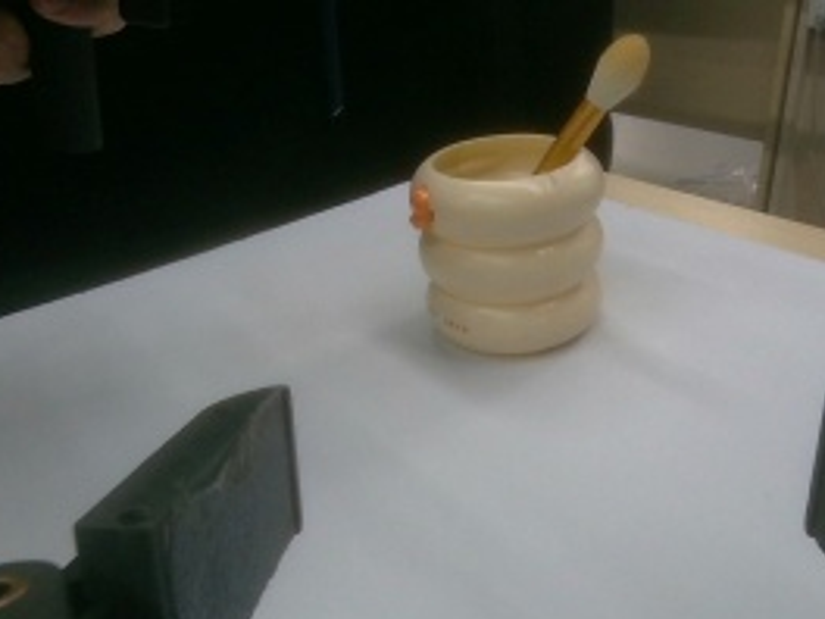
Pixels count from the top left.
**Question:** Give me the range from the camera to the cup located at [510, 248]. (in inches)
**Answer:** Around 13.3 in.

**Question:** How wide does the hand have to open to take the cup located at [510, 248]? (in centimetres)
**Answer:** 9.6 cm

